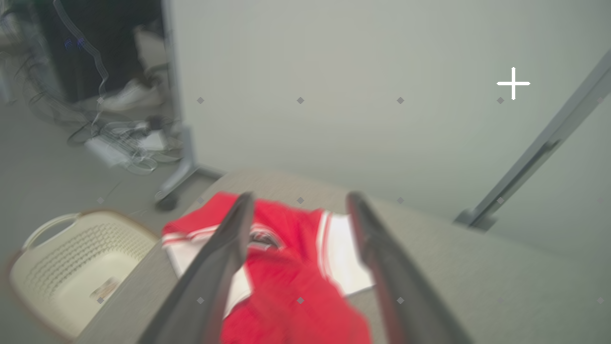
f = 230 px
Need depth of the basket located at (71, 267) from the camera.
The distance between the lens and the basket located at (71, 267) is 53.2 cm.
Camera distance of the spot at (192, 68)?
The range from the camera to the spot at (192, 68) is 63.7 cm.
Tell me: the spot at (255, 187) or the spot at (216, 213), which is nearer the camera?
Weighing the spot at (255, 187) against the spot at (216, 213) for camera distance, the nearer is the spot at (216, 213).
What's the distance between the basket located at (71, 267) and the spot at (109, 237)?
The Euclidean distance from the basket located at (71, 267) to the spot at (109, 237) measures 9.7 cm.
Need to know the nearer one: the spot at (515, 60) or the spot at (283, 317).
Between the spot at (515, 60) and the spot at (283, 317), the one more in the foreground is the spot at (283, 317).
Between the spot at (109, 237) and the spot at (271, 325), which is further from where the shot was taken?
Comparing how far the spot at (271, 325) and the spot at (109, 237) are from the camera, the farther is the spot at (109, 237).
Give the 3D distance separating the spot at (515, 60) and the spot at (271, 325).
In the real scene, the spot at (515, 60) and the spot at (271, 325) are separated by 65.5 cm, point to point.
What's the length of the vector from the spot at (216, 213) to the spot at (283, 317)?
Going straight from the spot at (216, 213) to the spot at (283, 317) covers 14.2 cm.
